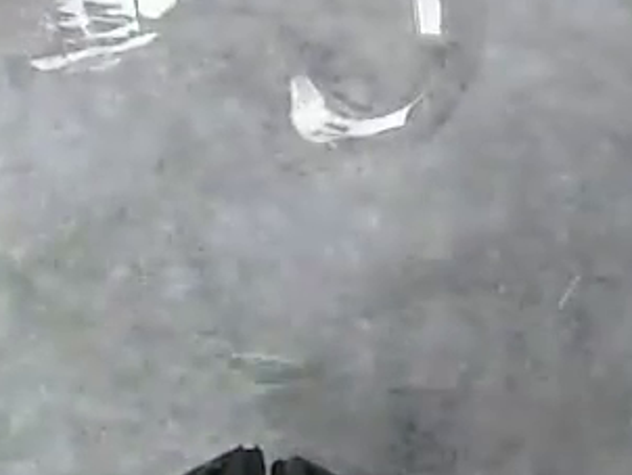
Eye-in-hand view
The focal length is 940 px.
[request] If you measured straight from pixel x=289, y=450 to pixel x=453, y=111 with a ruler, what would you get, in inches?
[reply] 2 in
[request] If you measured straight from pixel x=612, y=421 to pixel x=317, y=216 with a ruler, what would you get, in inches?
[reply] 2 in
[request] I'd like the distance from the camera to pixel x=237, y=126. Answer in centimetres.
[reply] 15 cm
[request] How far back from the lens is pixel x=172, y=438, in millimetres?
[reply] 140 mm
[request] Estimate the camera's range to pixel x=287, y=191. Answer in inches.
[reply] 6 in
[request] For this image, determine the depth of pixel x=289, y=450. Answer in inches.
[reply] 5 in
